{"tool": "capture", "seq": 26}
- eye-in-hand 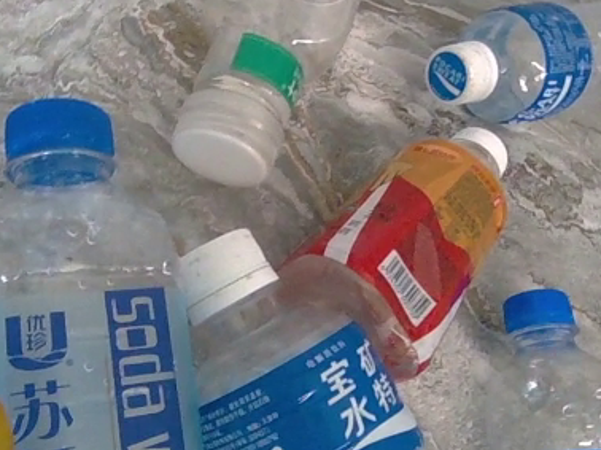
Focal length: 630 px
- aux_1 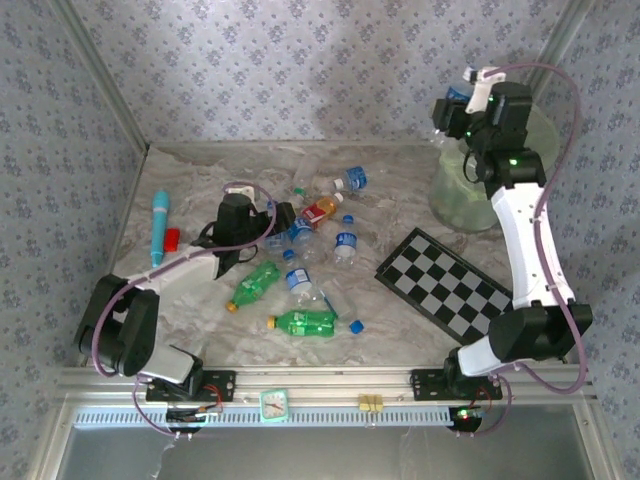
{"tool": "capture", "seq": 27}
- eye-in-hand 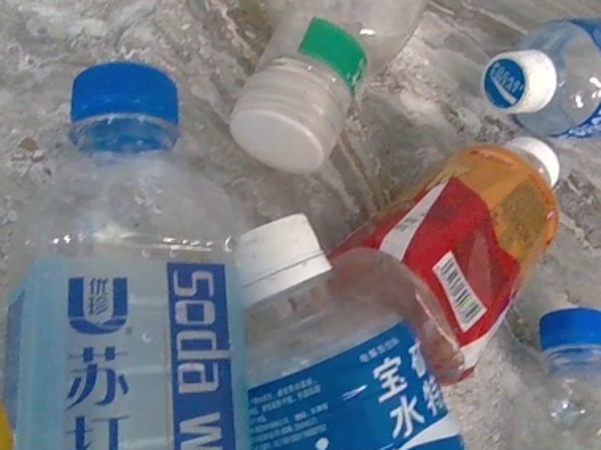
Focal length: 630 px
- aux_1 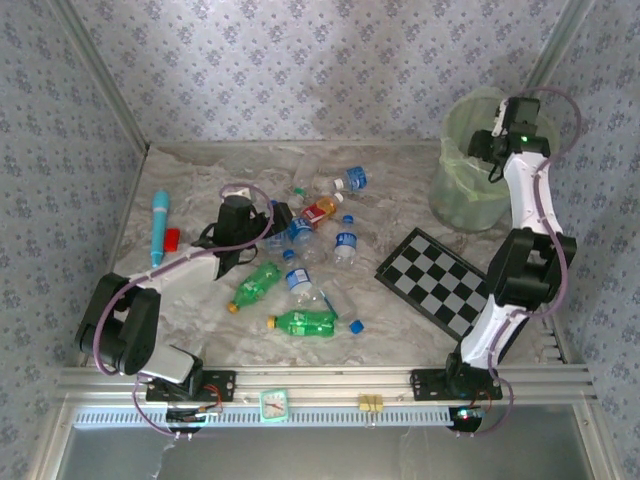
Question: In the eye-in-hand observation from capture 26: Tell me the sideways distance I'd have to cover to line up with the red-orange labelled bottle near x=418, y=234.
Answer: About 1.4 inches to the right.

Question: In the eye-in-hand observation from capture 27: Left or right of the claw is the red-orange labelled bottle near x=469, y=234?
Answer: It's right for the red-orange labelled bottle near x=469, y=234.

